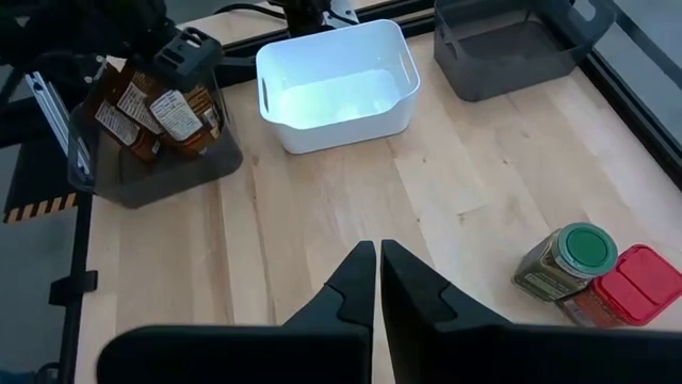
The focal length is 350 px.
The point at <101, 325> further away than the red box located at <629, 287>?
yes

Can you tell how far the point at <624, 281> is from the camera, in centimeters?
29 centimeters

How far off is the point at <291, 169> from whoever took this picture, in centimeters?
47 centimeters

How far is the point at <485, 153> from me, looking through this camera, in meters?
0.45 meters

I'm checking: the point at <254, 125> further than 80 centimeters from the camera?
no

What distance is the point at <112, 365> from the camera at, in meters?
0.04 meters

